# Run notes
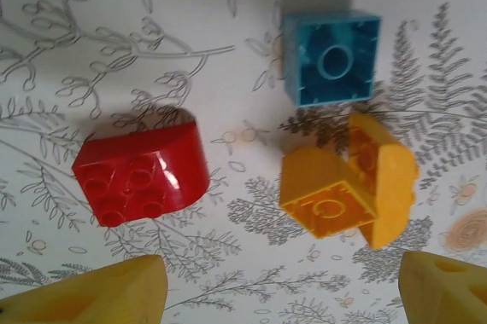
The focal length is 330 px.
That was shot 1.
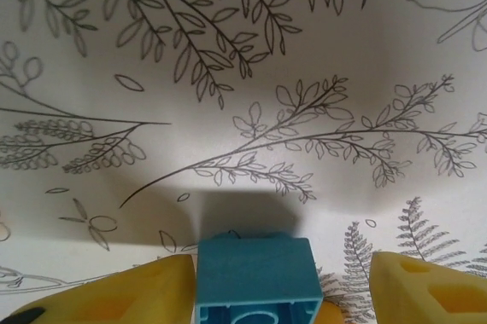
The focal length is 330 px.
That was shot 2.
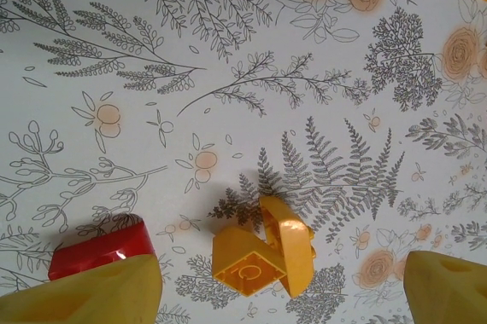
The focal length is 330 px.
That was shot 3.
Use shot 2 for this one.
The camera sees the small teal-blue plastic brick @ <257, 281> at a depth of 8.2cm.
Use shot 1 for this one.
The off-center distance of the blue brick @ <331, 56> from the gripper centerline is 1.9cm right.
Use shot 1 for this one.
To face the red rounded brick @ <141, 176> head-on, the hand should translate 5.5cm left and 0.4cm up.
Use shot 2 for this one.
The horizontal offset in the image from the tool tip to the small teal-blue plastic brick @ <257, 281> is 0.6cm left.
